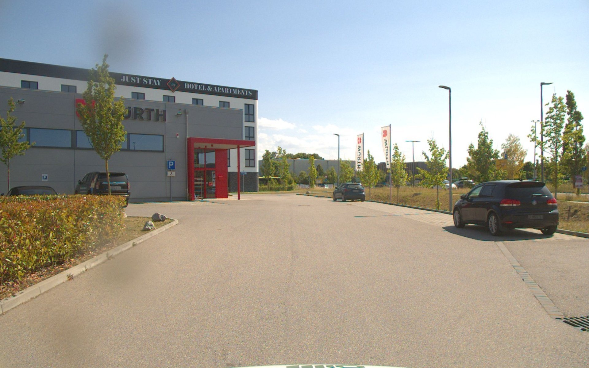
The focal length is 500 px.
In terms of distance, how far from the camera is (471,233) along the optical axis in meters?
14.3

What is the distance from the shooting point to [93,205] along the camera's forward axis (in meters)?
9.39

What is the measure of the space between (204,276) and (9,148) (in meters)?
23.4

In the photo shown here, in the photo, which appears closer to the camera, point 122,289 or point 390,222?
point 122,289

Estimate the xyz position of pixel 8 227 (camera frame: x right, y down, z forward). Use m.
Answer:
(-3.69, 0.56, 6.28)

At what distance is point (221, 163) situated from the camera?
42.0 meters

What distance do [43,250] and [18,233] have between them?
3.02ft

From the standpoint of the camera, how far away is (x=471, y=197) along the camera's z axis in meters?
15.6

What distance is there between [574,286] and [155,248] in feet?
27.2

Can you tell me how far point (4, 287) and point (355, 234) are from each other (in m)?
9.29

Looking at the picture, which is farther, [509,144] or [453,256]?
[509,144]

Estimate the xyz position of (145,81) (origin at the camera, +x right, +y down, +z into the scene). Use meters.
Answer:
(-19.82, -12.31, 64.00)

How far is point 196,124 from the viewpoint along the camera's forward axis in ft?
120

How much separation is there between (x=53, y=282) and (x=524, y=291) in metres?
6.66

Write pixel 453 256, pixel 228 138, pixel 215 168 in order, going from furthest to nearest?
pixel 215 168, pixel 228 138, pixel 453 256

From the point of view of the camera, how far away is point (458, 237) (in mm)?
13305

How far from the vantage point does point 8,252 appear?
20.6 feet

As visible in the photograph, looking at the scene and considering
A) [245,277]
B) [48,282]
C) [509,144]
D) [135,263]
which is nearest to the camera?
[48,282]

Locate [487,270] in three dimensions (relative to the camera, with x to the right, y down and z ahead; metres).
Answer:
(3.23, 1.47, 8.51)

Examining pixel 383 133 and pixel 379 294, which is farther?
pixel 383 133

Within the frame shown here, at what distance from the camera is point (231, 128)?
38.2 m

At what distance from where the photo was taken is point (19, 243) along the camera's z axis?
6752 mm

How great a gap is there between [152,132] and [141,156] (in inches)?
69.6
